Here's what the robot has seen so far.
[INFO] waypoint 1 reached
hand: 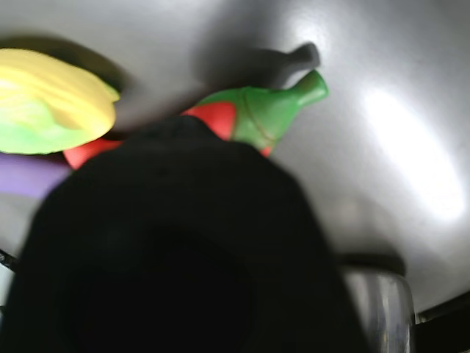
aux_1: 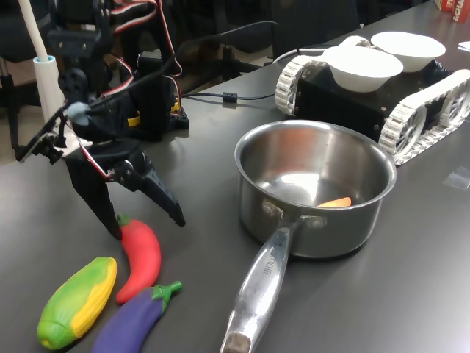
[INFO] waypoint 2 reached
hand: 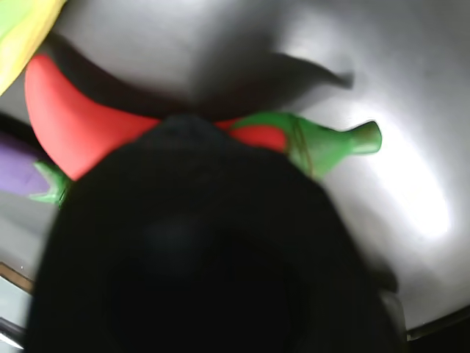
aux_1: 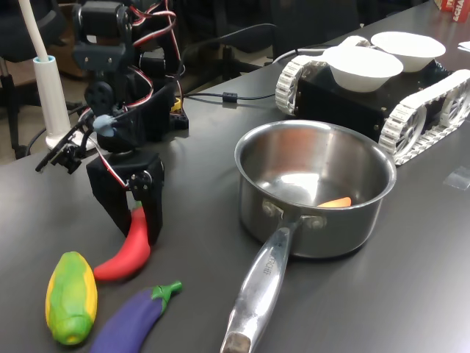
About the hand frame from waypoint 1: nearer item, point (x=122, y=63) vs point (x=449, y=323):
Point (x=122, y=63).
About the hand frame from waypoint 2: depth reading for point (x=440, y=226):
6.7 inches.
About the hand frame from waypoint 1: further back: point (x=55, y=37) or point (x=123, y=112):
Point (x=123, y=112).
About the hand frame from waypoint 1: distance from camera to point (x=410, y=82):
4.6 inches.
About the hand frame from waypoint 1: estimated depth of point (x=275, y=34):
4.4 inches.
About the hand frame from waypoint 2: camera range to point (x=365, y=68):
4.0 inches.
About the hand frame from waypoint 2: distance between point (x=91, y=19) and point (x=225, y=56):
2.1 inches.
